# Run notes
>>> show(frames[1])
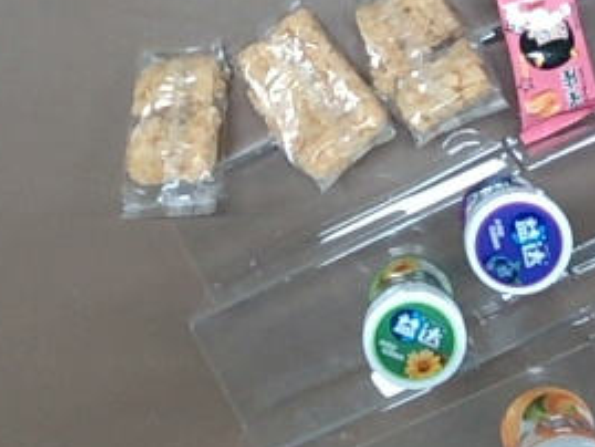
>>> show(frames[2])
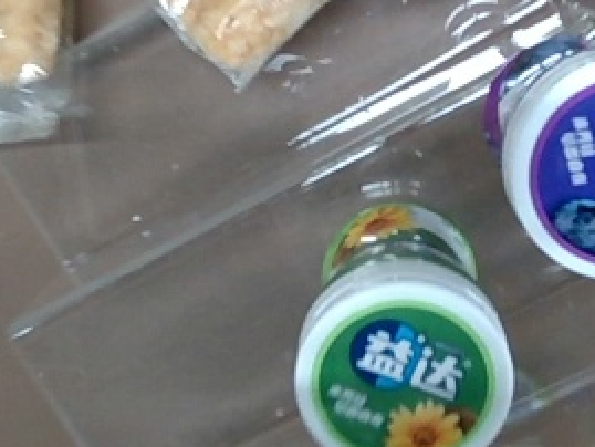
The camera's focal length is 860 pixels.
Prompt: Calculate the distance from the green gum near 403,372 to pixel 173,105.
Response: About 7.9 inches

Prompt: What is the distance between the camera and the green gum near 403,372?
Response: About 8.4 inches

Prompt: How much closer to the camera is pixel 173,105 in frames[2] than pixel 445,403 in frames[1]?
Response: 4.3 inches

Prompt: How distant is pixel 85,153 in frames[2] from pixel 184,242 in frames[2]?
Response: About 2.3 inches

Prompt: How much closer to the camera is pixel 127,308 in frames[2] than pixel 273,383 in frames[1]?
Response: 9.6 inches

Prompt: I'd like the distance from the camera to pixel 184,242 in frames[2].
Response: About 15.3 inches

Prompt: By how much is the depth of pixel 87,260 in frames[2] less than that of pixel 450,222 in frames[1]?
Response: 8.1 inches

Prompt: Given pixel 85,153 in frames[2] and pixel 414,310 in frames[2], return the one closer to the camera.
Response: Pixel 414,310 in frames[2]

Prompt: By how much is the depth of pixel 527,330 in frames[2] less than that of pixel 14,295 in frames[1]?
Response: 11.1 inches

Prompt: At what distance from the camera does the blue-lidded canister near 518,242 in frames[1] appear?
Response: About 17.2 inches

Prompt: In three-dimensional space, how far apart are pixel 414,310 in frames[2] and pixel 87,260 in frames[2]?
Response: About 8.9 inches

